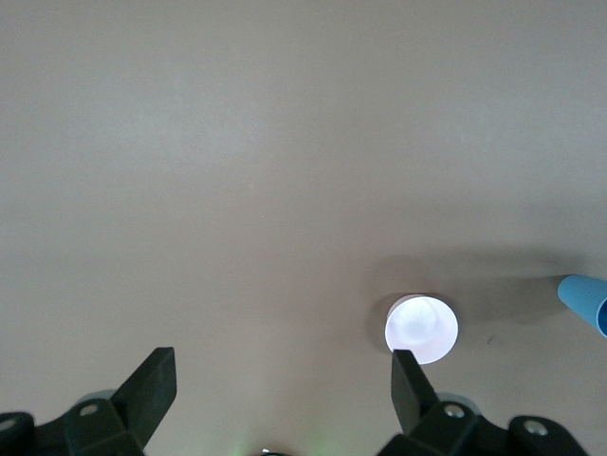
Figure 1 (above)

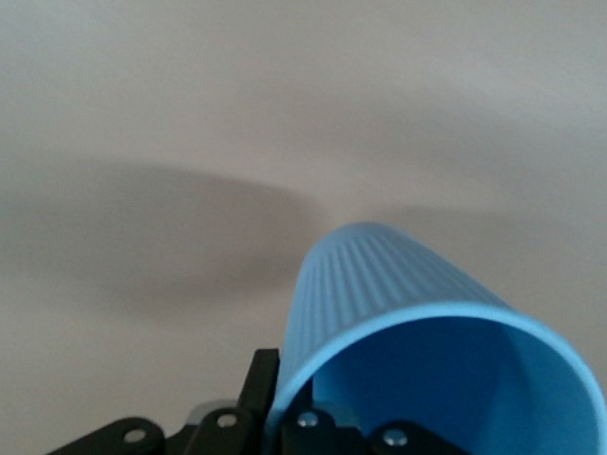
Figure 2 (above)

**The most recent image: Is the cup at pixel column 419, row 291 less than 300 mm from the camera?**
Yes

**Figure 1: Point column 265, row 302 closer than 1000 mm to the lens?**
Yes

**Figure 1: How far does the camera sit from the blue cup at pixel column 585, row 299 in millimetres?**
It's about 546 mm away.

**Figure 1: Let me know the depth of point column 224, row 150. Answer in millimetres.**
The camera is 589 mm from point column 224, row 150.

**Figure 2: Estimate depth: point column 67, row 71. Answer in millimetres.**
234 mm, roughly.

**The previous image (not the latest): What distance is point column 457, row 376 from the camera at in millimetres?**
That's 659 mm.

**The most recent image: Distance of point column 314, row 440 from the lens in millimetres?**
The camera is 112 mm from point column 314, row 440.

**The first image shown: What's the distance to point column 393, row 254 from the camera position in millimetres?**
Close to 616 mm.

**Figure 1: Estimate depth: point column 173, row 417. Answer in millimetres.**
Depth: 687 mm.

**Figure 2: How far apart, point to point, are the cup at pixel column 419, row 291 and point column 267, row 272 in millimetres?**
It comes to 147 mm.

